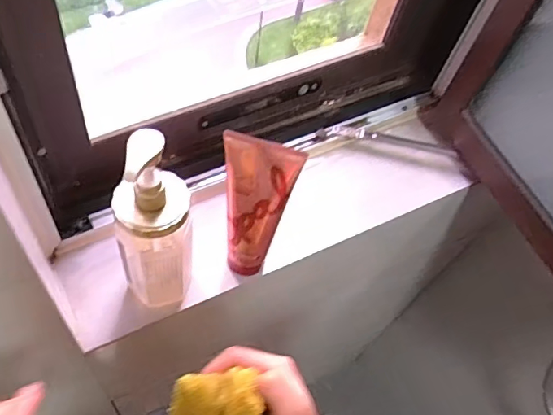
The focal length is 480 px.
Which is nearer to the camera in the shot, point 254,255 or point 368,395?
point 254,255

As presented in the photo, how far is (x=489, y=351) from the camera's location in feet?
3.64

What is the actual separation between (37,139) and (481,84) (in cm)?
53.5

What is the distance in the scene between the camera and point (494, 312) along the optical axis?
107.0cm

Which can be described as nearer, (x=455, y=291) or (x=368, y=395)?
(x=455, y=291)

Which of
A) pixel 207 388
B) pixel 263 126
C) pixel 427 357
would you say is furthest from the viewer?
pixel 427 357

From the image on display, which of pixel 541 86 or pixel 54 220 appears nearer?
pixel 54 220

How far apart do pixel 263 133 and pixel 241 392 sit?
1.458 ft

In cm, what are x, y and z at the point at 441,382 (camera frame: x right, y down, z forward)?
(41.8, 46.4, 128.4)

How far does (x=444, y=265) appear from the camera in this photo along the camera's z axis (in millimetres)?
1181

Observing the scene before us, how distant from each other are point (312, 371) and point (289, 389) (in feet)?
4.28

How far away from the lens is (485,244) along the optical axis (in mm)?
1051

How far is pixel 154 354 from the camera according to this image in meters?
1.12

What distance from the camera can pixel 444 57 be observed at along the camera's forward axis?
75.6cm

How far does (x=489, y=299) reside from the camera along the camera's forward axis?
1.07 m

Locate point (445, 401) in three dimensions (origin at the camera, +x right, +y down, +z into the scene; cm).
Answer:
(43.2, 51.6, 129.0)

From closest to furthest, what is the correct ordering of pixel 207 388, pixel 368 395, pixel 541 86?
1. pixel 207 388
2. pixel 541 86
3. pixel 368 395

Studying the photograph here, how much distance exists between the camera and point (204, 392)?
1.142 ft

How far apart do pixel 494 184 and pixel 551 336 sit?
436 millimetres

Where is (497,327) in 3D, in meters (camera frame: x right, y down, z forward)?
(0.453, 0.260, 1.069)

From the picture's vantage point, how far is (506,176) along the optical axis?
648mm

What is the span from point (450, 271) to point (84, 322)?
90.4 cm

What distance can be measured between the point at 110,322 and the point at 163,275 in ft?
0.33
